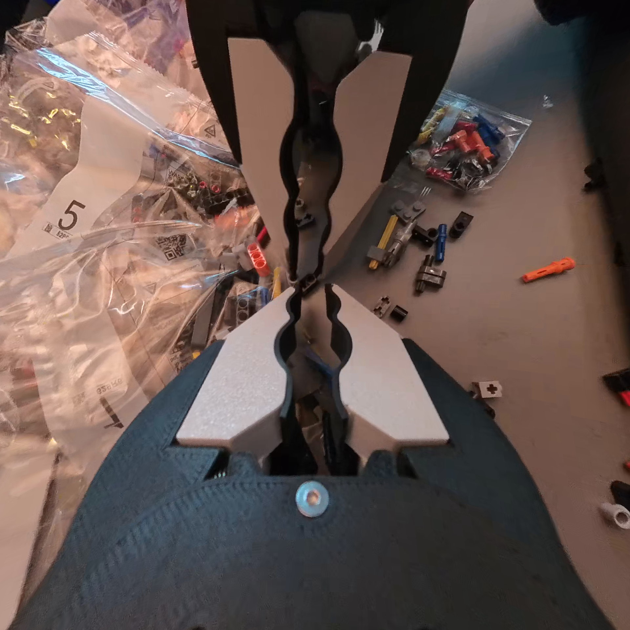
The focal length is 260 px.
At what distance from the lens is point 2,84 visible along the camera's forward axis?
0.209m

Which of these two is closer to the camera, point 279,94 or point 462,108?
point 279,94

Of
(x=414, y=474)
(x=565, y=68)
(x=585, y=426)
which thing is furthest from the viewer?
(x=565, y=68)

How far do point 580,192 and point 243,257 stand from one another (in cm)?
20.8

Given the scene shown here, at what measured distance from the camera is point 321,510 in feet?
0.161

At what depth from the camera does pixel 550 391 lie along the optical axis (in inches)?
5.50

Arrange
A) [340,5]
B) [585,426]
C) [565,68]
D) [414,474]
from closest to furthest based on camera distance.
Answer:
[414,474]
[340,5]
[585,426]
[565,68]

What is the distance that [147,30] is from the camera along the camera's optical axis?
8.46 inches

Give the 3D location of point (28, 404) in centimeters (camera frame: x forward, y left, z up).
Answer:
(15.6, 17.0, -5.3)

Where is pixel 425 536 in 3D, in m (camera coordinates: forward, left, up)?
(0.044, -0.019, -0.037)

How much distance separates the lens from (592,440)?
0.435ft

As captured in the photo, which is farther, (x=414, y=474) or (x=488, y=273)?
(x=488, y=273)

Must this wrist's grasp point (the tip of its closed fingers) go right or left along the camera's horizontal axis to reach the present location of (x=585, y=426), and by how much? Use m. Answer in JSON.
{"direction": "right", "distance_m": 0.137}

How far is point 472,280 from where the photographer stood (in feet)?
0.519

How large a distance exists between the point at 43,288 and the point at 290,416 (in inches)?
6.58

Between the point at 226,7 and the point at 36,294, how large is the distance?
0.541ft

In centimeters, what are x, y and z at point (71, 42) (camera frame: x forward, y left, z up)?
(17.4, 16.0, 17.9)

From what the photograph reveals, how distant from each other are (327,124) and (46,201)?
19.3 cm

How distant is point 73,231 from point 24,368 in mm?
87

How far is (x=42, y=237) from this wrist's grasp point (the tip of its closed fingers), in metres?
0.177

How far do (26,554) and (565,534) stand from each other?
293mm

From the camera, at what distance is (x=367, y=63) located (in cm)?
9.2

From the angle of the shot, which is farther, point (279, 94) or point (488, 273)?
point (488, 273)

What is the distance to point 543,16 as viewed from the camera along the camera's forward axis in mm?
173

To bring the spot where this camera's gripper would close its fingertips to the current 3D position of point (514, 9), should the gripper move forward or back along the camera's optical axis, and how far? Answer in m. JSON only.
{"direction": "forward", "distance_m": 0.044}

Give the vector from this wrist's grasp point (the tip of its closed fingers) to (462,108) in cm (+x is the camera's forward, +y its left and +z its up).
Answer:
(2.8, -10.0, 12.5)

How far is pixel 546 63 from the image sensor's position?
182 millimetres
